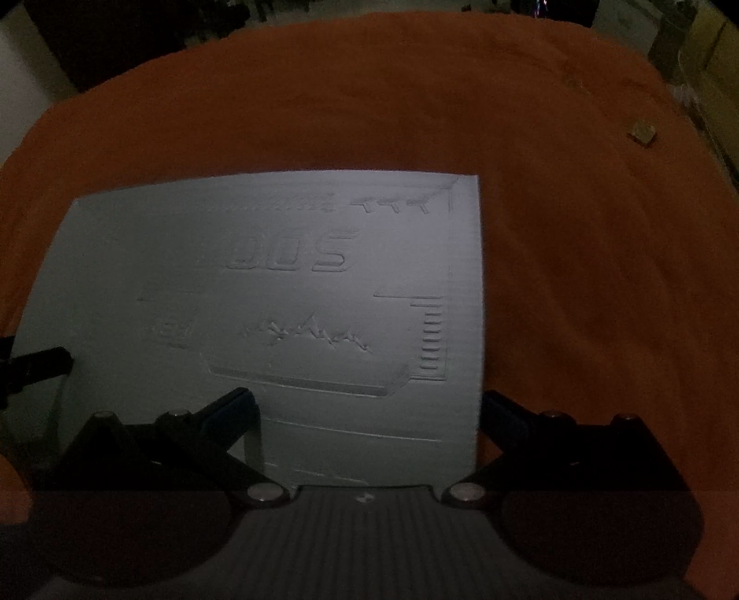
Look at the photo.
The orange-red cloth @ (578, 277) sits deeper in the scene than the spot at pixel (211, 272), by 0.137 m.
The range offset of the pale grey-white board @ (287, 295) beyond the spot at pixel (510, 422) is 0.048 m.
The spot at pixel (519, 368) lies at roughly 0.274 m from the camera.
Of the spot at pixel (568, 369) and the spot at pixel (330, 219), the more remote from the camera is the spot at pixel (568, 369).
